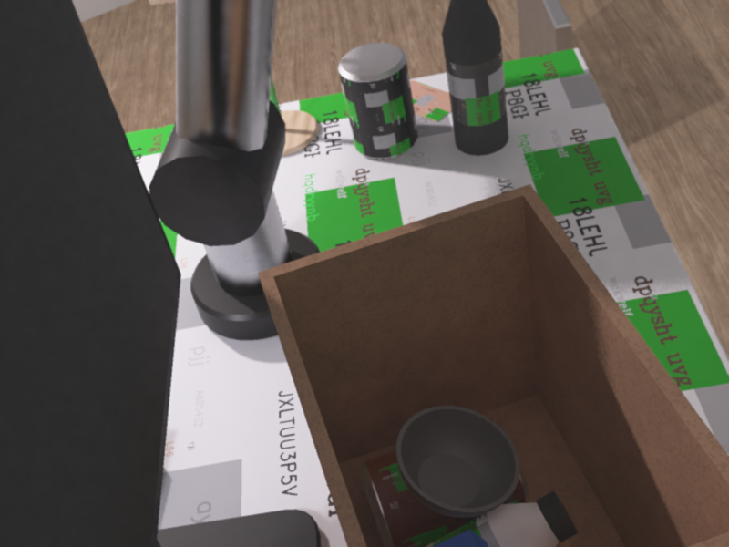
Along its longest axis, how long is the can at 379,100? In metres, please. Round it.
0.13
Estimate the can at 379,100's real width, not how big it looks in the image. In metres, please. Round it.
0.07
